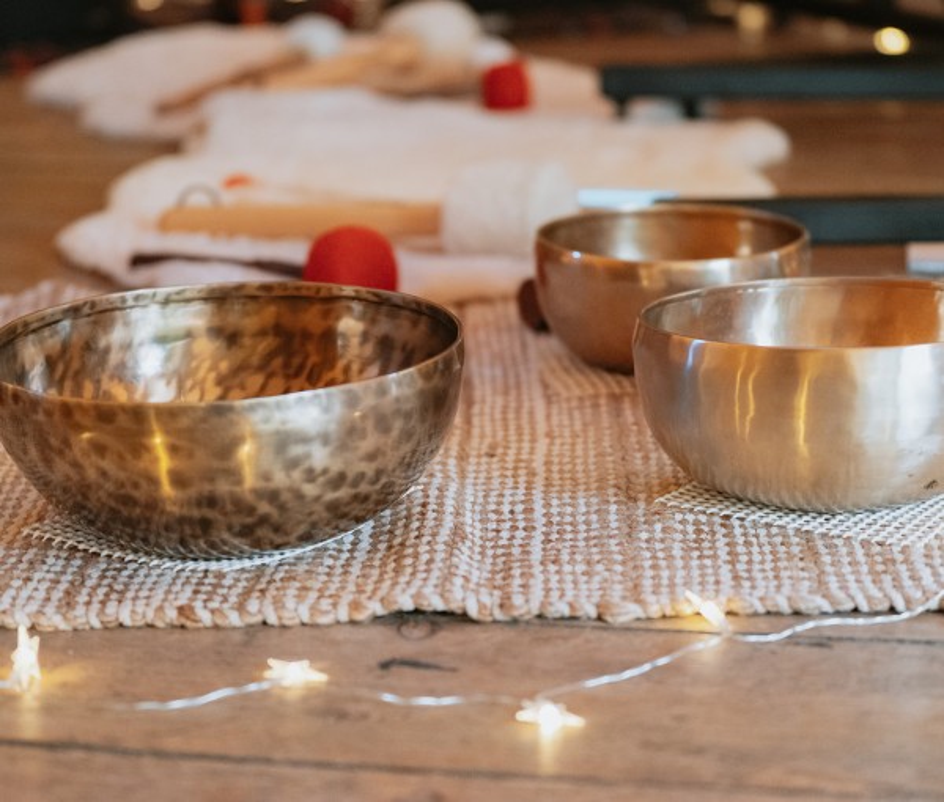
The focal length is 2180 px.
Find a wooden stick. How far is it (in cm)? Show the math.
Pixel: (302, 217)
Opposite edges: (158, 220), (438, 217)
Apparent span = sqrt((438 - 158)**2 + (220 - 217)**2) = 280 px
Physical span ~ 19.9 cm
Distance from the camera = focal length * physical span / apparent span = 2180 * 19.9 / 280 = 154.9 cm
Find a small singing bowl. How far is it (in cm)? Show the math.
Pixel: (652, 266)
Opposite edges: (538, 297), (800, 225)
Apparent span = sqrt((800 - 538)**2 + (297 - 225)**2) = 272 px
Physical span ~ 15.7 cm
Distance from the camera = focal length * physical span / apparent span = 2180 * 15.7 / 272 = 125.8 cm
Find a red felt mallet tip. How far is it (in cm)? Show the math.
Pixel: (353, 258)
Opposite edges: (309, 255), (395, 263)
Apparent span = sqrt((395 - 309)**2 + (263 - 255)**2) = 86 px
Physical span ~ 5.3 cm
Distance from the camera = focal length * physical span / apparent span = 2180 * 5.3 / 86 = 134.3 cm
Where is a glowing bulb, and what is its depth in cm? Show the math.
Pixel: (24, 662)
Opposite edges: (22, 692), (25, 628)
Apparent span = sqrt((25 - 22)**2 + (692 - 628)**2) = 64 px
Physical span ~ 2.8 cm
Distance from the camera = focal length * physical span / apparent span = 2180 * 2.8 / 64 = 95.4 cm
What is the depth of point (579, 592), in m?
0.980
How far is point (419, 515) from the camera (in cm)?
105.2
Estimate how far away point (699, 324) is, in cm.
111.7
